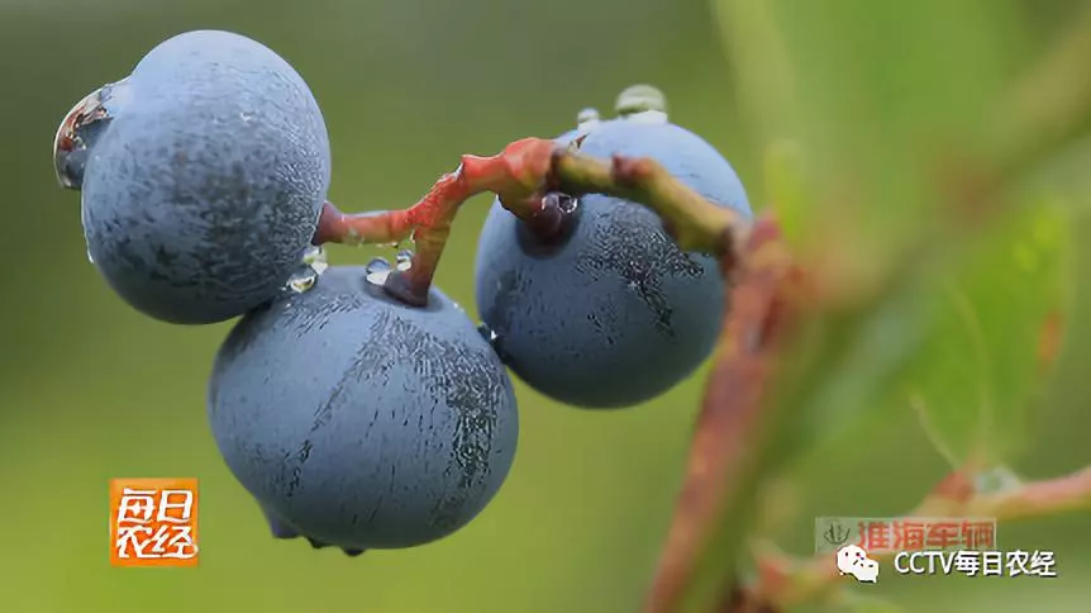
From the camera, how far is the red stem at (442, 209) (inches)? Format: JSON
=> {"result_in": 3.6}
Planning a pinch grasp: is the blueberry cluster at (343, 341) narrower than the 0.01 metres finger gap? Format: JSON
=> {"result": false}
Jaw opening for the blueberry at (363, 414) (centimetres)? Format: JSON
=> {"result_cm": 1.6}
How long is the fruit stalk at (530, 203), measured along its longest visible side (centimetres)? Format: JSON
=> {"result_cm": 2.1}
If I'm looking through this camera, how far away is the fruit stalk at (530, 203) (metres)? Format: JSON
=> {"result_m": 0.092}
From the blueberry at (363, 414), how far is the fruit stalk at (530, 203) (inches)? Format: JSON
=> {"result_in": 0.5}
